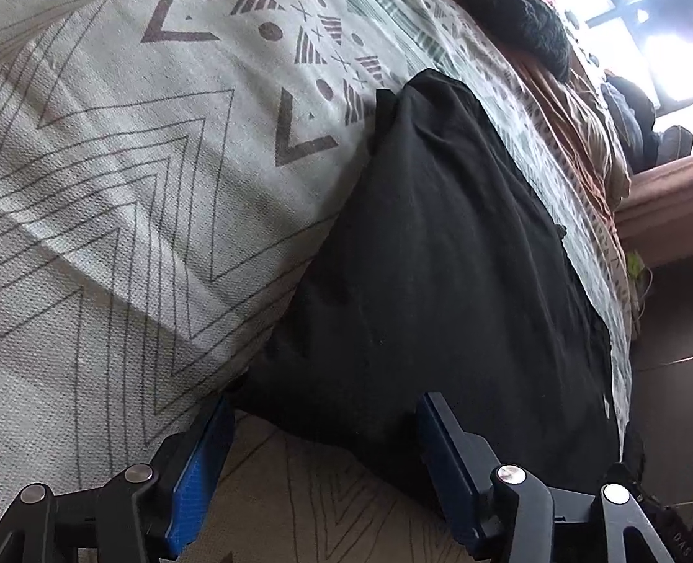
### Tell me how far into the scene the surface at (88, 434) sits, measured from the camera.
7.7 centimetres

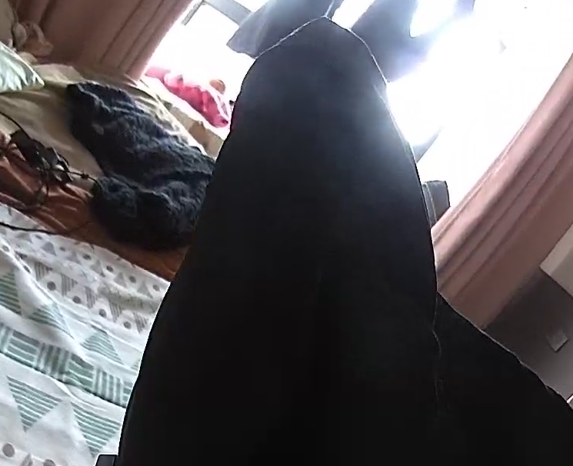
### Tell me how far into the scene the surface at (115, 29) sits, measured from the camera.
139.0 centimetres

